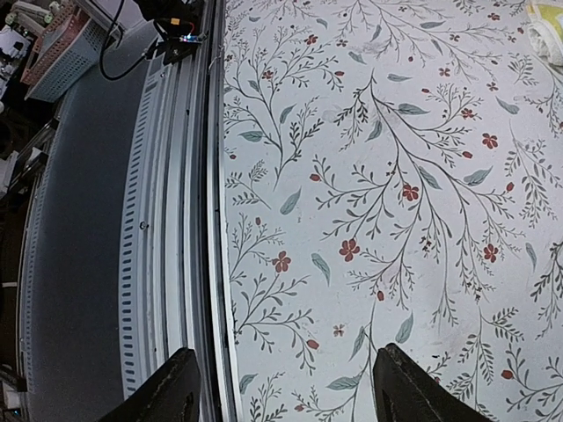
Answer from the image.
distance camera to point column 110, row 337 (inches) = 12.8
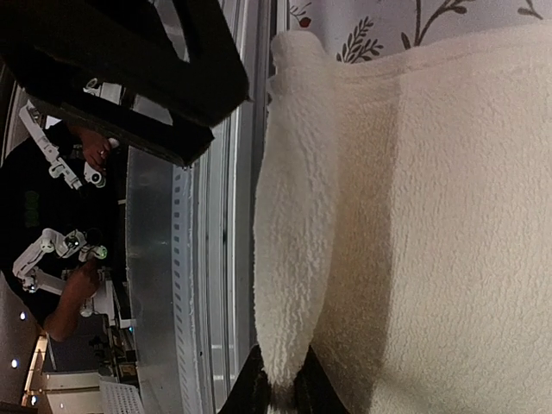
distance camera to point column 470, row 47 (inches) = 2.5
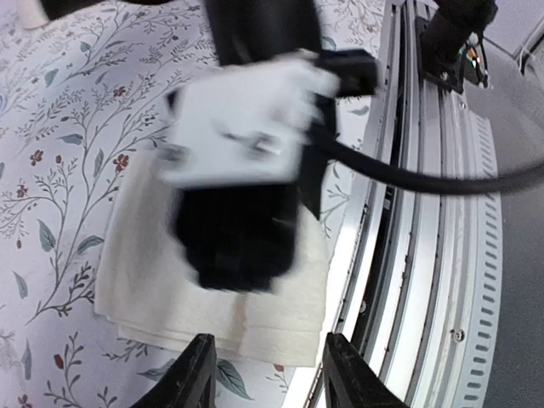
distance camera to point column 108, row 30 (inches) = 11.7
